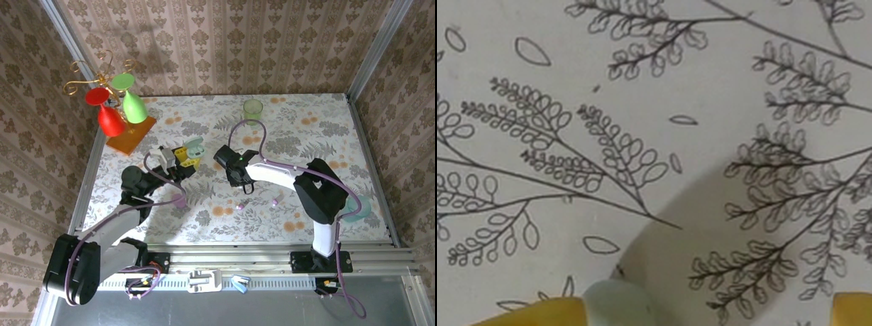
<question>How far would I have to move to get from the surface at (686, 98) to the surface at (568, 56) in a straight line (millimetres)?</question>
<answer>22</answer>
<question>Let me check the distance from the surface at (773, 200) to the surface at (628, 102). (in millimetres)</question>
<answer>32</answer>
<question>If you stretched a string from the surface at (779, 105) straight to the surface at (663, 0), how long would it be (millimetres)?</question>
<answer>29</answer>
